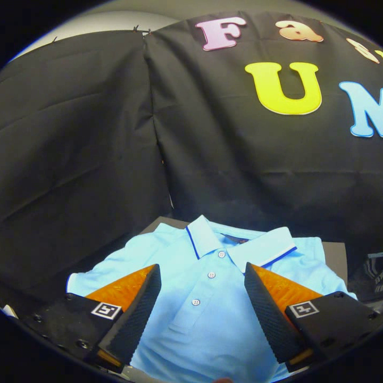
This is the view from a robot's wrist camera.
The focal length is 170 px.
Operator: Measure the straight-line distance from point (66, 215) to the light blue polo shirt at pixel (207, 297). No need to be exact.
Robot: About 24 inches.
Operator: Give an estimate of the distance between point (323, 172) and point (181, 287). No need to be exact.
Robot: About 28 inches.
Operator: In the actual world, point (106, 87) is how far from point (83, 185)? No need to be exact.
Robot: About 19 inches.
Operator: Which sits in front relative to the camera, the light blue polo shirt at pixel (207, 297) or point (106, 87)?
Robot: The light blue polo shirt at pixel (207, 297).
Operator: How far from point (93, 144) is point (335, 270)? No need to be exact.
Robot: About 30 inches.
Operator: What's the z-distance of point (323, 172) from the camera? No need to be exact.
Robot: About 22 inches.
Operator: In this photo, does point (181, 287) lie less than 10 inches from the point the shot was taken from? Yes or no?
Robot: Yes.
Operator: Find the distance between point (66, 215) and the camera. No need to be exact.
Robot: About 21 inches.
